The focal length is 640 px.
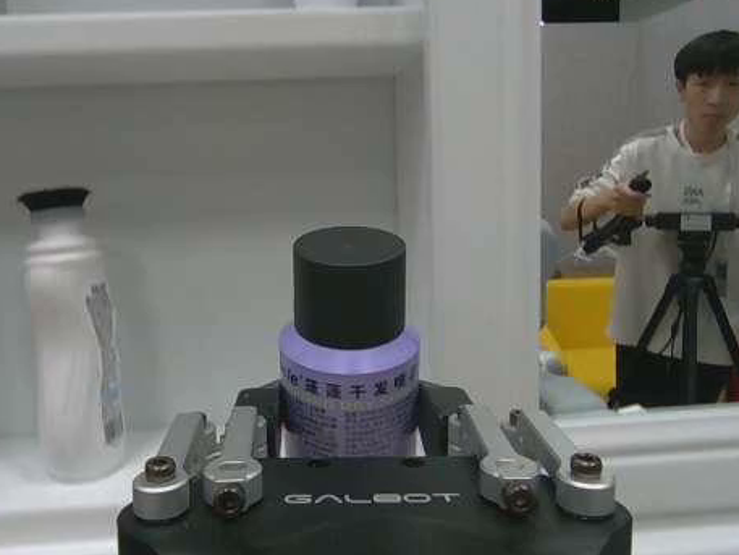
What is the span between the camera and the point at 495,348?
0.289m

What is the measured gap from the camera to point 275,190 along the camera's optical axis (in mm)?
377

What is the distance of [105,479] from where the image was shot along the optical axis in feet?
1.035

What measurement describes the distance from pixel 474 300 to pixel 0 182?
10.84 inches

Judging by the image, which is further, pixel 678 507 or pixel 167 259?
pixel 167 259

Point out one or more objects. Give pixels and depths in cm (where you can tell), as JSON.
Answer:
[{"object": "purple shampoo bottle", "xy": [350, 361]}, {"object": "white bottle", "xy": [71, 335], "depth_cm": 30.5}]

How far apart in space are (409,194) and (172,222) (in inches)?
5.63

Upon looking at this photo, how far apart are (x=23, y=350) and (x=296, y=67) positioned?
0.231 metres

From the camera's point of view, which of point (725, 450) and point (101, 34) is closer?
point (101, 34)

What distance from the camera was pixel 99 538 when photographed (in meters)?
0.290

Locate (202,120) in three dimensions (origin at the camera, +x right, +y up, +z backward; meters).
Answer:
(-0.098, 0.092, -0.364)

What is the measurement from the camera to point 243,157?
14.62 inches

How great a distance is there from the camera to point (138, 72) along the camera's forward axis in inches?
12.33

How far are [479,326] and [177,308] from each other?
0.189 metres

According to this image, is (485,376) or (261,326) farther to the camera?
(261,326)

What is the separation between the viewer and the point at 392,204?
387mm

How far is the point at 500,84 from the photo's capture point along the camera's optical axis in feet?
0.896

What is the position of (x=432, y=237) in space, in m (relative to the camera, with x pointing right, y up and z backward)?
(0.027, 0.018, -0.281)
